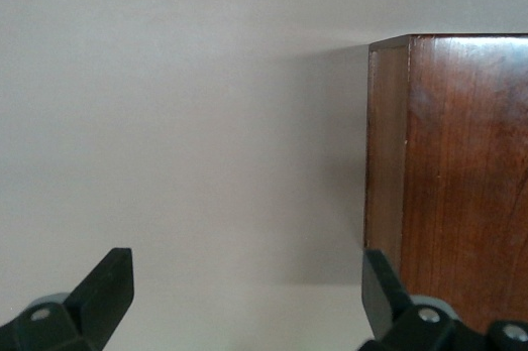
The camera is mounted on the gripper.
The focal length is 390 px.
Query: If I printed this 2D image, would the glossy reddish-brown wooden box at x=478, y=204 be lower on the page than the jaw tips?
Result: No.
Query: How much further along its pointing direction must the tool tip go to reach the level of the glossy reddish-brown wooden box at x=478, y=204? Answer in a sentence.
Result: Measured along the approach axis, the fingertips are short of the glossy reddish-brown wooden box at x=478, y=204 by 26 cm.
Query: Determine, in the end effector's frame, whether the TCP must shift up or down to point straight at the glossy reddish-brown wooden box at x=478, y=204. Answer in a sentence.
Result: In gripper coordinates, the vertical direction toward the glossy reddish-brown wooden box at x=478, y=204 is down.
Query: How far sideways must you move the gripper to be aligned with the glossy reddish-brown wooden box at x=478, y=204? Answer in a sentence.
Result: Relative to the jaws, the side-to-side position of the glossy reddish-brown wooden box at x=478, y=204 is 23 cm to the right.
